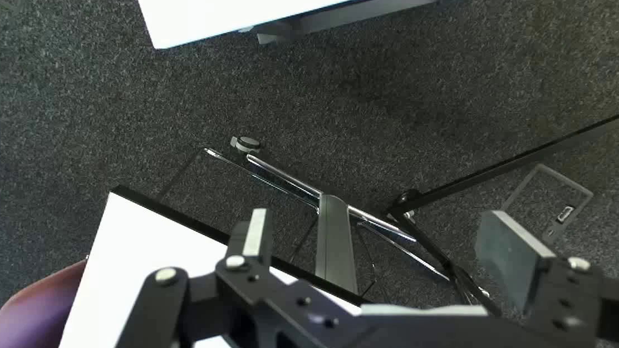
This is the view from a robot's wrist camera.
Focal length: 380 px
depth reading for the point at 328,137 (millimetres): 1196
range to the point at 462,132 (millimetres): 1170
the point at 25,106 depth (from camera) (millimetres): 1215
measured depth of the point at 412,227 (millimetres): 1155
